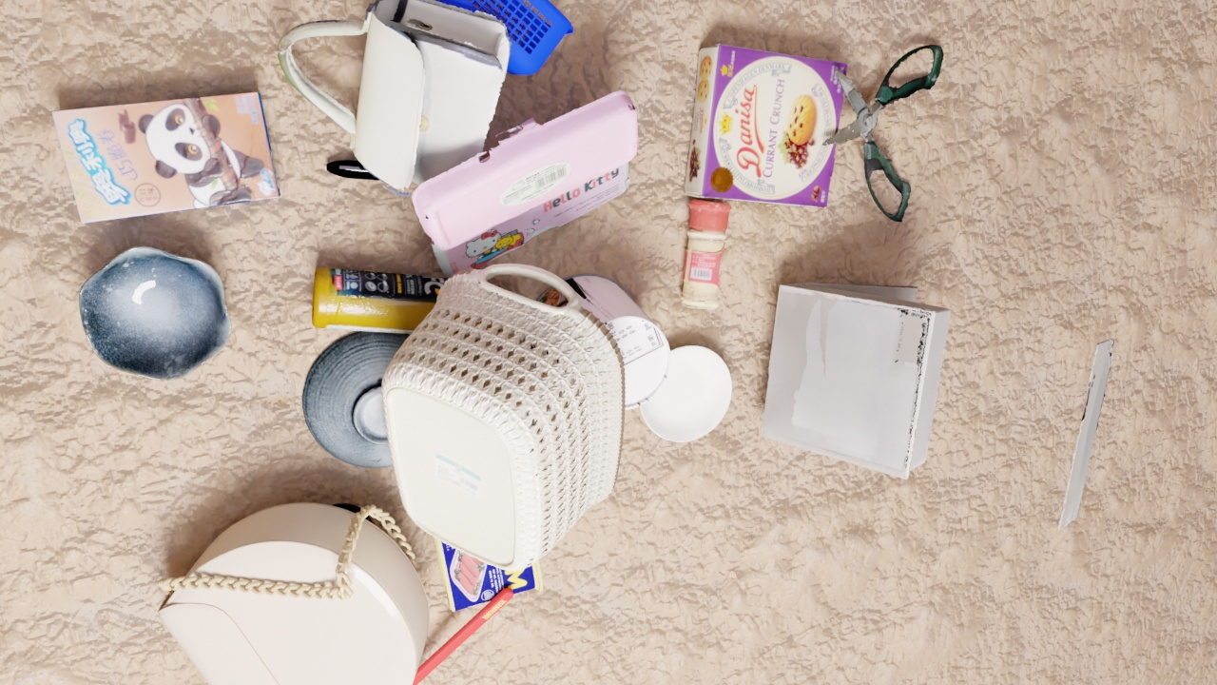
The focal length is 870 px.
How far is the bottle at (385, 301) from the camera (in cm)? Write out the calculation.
Edges: (313, 293), (435, 302)
Actual size across the line of sight ≈ 11.1 cm
Apparent size = √((435 − 313)² + (302 − 293)²) = 122 px
Distance = focal length × actual size ÷ apparent size = 870 × 11.1 ÷ 122 = 79.2 cm
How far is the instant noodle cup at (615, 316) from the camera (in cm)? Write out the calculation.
Edges: (567, 278), (657, 389)
Actual size across the line of sight ≈ 13.4 cm
Apparent size = √((657 − 567)² + (389 − 278)²) = 143 px
Distance = focal length × actual size ÷ apparent size = 870 × 13.4 ÷ 143 = 81.5 cm
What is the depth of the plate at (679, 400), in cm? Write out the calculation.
Edges: (714, 351), (664, 440)
Actual size across the line of sight ≈ 10.6 cm
Apparent size = √((714 − 664)² + (440 − 351)²) = 102 px
Distance = focal length × actual size ÷ apparent size = 870 × 10.6 ÷ 102 = 90.4 cm
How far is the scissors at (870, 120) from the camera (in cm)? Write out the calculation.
Edges: (936, 44), (893, 221)
Actual size across the line of sight ≈ 19.0 cm
Apparent size = √((936 − 893)² + (221 − 44)²) = 182 px
Distance = focal length × actual size ÷ apparent size = 870 × 19.0 ÷ 182 = 90.8 cm
